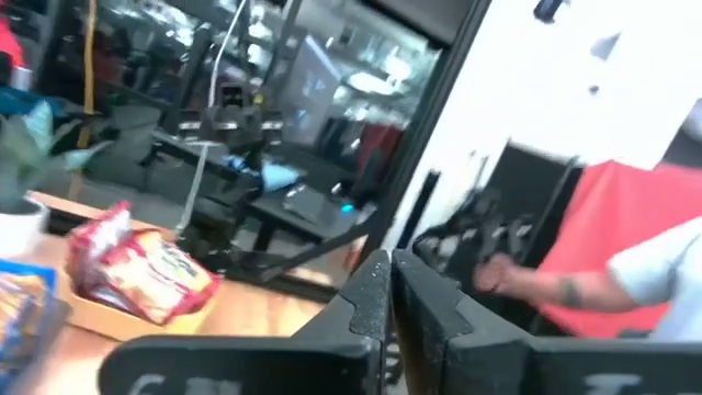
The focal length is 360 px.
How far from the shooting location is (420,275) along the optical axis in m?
0.085

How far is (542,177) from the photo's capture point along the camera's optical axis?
2.885 meters

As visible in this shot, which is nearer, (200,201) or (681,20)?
(200,201)

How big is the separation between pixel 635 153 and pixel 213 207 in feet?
11.985

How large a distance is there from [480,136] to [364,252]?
293.7 centimetres

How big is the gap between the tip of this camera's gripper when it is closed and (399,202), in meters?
0.735

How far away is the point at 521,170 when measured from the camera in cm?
298.4

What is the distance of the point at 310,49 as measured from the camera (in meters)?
1.165

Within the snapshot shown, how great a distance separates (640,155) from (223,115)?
145.34 inches

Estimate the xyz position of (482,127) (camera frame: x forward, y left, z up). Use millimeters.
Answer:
(3424, -1236, 713)

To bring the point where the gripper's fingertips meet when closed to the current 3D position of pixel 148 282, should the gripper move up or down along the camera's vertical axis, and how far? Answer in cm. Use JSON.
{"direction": "down", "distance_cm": 9.7}

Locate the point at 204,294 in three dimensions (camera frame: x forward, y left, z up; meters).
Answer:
(0.551, 0.233, -0.145)

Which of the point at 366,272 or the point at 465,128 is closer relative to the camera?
the point at 366,272

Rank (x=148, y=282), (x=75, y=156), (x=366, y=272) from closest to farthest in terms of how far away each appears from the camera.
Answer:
(x=366, y=272) → (x=148, y=282) → (x=75, y=156)

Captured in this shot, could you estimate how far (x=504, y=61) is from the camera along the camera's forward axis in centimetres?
331.1

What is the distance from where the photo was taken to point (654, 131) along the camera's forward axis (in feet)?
9.947

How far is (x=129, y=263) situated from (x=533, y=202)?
2.985 meters

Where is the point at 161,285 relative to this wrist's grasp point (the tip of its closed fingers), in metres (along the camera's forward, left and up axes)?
(0.404, 0.290, -0.104)

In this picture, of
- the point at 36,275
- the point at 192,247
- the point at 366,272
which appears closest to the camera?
the point at 366,272

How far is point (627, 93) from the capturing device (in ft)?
10.012

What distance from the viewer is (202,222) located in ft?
2.506

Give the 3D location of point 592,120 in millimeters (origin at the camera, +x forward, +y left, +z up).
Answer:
(3163, -2146, 733)

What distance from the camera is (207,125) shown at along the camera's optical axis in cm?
62.4

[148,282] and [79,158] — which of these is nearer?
[148,282]

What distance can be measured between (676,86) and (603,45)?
65.9 cm

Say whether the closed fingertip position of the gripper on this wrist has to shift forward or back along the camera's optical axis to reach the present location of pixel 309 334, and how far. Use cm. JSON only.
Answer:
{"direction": "back", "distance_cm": 5.1}

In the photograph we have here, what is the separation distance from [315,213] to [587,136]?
9.820 ft
